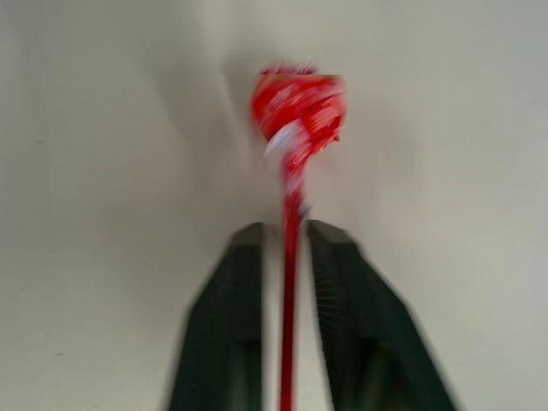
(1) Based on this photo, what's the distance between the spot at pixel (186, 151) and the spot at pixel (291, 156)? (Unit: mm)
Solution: roughly 33 millimetres
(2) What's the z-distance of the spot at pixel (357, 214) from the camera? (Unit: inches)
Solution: It's roughly 4.1 inches from the lens.
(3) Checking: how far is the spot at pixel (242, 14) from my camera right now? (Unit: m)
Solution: Approximately 0.110 metres.
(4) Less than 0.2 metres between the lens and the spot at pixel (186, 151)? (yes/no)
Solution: yes
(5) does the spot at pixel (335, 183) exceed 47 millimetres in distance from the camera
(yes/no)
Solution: yes
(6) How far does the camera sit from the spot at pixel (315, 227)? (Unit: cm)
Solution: 9.0 centimetres from the camera.
